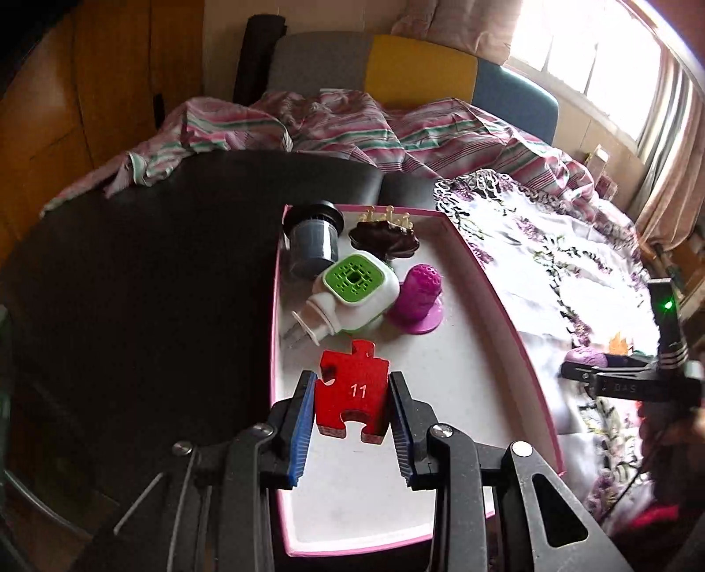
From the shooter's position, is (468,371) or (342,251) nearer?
(468,371)

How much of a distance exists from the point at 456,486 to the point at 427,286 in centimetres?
16.3

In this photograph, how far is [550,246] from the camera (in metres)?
0.375

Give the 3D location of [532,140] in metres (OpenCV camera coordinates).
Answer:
(0.636, -0.587, 0.649)

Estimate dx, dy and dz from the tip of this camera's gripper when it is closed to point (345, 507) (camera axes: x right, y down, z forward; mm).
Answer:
(-3, 86, 1)

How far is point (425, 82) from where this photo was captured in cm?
64.9

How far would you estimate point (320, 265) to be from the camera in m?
0.213

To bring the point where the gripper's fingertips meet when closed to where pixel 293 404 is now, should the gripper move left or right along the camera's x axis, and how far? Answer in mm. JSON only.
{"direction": "left", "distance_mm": 20}

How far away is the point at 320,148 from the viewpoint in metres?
0.537

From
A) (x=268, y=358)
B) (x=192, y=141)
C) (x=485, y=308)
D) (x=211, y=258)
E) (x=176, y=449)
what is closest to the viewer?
(x=176, y=449)

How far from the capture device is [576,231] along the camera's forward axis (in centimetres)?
43.2

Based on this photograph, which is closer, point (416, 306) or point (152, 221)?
point (416, 306)

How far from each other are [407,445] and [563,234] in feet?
1.874

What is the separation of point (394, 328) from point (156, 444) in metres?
0.208

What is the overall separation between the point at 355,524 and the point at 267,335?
0.503ft

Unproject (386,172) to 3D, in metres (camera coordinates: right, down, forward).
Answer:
(0.065, -0.244, 0.443)

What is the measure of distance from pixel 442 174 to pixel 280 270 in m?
0.543

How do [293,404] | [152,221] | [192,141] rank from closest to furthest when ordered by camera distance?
[293,404], [152,221], [192,141]

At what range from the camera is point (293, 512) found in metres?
0.126

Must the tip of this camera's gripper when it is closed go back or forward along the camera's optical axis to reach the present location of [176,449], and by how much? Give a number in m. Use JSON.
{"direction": "back", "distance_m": 0.071}

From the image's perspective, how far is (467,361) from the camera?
20.5 cm

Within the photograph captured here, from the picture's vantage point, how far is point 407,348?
20.8 centimetres

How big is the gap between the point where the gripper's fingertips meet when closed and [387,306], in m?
0.077

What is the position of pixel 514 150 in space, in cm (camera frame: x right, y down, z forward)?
(40.7, -39.2, 49.7)

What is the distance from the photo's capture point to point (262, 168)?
0.399m

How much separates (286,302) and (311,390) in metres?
0.129

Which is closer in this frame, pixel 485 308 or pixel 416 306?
pixel 416 306
